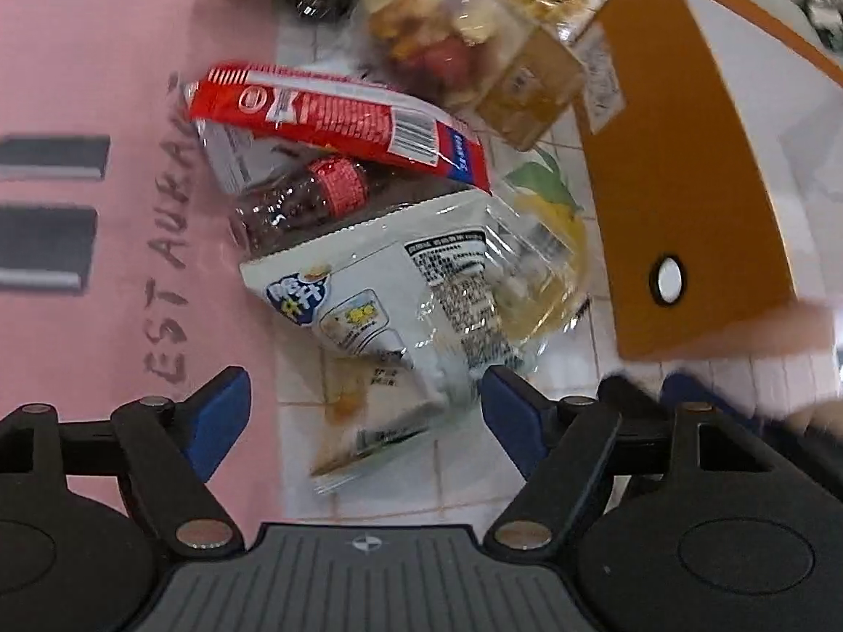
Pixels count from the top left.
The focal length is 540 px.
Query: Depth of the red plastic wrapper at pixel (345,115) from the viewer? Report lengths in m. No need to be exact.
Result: Around 0.23 m
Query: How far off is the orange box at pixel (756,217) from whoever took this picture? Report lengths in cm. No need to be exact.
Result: Around 19 cm
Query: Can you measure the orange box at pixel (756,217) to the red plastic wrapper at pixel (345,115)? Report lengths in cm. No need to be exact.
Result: Around 18 cm
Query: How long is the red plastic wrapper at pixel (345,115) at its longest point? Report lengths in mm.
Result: Around 135 mm
